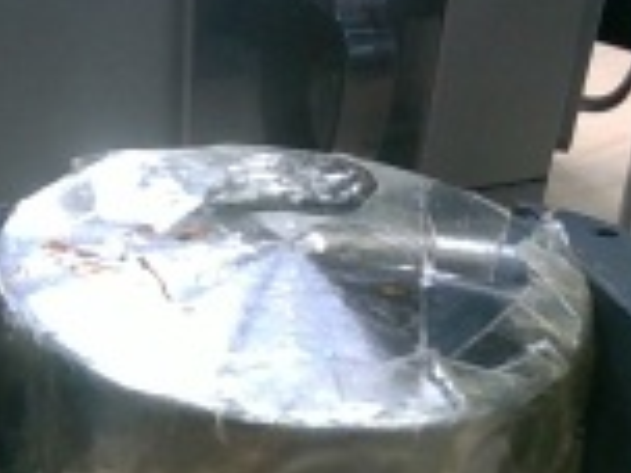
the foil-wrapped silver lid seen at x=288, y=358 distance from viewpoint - 3in
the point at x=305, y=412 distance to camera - 3in
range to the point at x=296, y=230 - 4in
